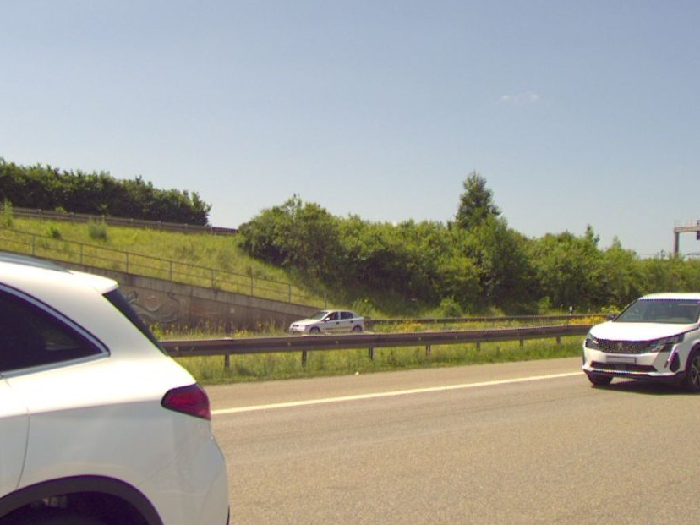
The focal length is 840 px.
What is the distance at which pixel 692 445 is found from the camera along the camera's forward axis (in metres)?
8.78

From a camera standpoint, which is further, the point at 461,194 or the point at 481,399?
the point at 461,194

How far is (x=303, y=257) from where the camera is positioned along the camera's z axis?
5187 centimetres

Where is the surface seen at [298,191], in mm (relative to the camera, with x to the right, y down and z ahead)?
(-3239, -4245, 52211)

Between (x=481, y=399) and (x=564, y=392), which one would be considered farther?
(x=564, y=392)

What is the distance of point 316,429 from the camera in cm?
941

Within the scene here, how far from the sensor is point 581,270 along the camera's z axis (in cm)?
6650

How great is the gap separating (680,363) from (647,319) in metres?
1.16

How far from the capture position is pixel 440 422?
10.2m

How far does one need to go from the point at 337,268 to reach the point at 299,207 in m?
5.15

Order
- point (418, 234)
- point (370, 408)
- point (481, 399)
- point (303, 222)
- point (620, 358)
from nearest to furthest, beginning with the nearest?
point (370, 408) → point (481, 399) → point (620, 358) → point (303, 222) → point (418, 234)

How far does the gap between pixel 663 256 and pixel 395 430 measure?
67.3m

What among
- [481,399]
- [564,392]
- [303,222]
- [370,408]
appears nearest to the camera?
[370,408]

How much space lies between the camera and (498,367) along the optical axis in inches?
719

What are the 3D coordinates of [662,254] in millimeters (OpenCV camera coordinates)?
(25579, -620, 72412)

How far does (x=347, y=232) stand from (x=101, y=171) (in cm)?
2097

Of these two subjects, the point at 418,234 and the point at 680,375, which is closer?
the point at 680,375

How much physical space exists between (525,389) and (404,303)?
132 feet

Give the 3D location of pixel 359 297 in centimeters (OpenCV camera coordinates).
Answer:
(49, 197, 4933)

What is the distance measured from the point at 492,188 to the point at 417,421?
58069mm

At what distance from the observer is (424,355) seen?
760 inches

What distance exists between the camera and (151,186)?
66946mm

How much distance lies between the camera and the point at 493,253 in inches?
2343
